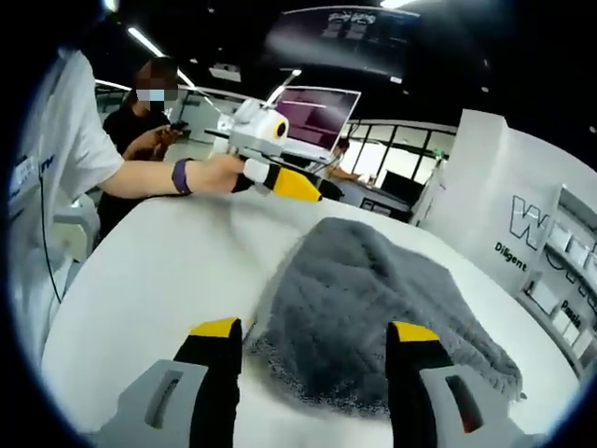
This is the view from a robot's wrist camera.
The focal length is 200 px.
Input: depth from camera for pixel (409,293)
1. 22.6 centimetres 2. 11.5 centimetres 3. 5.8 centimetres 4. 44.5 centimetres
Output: 1
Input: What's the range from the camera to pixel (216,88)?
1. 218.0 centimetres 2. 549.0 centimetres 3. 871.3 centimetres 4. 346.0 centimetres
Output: 4
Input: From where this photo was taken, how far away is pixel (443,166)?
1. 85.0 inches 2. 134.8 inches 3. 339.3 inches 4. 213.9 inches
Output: 1
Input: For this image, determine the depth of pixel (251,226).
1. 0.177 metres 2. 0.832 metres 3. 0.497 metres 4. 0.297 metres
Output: 4
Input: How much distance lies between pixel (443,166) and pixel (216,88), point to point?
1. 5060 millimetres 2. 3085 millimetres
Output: 1
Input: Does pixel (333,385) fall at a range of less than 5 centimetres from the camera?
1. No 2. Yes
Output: 1
